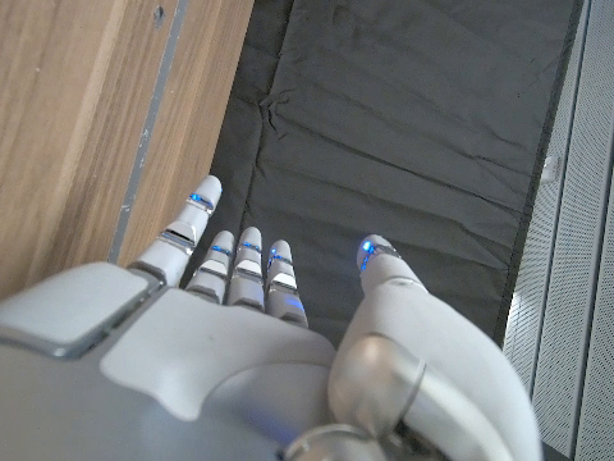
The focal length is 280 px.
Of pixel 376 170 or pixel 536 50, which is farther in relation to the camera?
pixel 536 50

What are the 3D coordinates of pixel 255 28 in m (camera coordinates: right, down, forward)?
(-0.112, -0.398, 0.615)

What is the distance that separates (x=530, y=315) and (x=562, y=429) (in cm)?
49.0

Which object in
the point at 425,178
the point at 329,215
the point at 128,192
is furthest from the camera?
the point at 425,178

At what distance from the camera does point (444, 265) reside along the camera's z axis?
766mm

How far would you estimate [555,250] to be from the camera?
4.988ft

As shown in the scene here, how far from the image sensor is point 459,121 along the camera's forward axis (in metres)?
0.777

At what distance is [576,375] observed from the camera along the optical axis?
1.301 m

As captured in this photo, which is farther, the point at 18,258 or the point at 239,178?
the point at 239,178

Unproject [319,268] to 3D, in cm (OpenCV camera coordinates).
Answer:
(2.8, 8.2, 66.1)

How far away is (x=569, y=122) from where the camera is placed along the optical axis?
5.322ft

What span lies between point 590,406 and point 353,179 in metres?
1.468

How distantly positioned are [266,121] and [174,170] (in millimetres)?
329

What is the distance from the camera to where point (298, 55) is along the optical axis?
0.649m

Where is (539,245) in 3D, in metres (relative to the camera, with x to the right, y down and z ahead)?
(1.297, 0.078, 1.612)

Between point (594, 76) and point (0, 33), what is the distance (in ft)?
7.569

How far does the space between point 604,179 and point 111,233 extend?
6.448 feet

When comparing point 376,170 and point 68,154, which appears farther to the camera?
point 376,170

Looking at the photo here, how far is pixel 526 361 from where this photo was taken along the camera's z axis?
151.9 cm

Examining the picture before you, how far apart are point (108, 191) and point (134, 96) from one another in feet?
0.235

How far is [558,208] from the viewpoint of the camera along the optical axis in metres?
1.565

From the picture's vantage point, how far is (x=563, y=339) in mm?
1380

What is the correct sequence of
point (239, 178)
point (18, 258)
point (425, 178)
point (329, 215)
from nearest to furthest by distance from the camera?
point (18, 258) < point (239, 178) < point (329, 215) < point (425, 178)
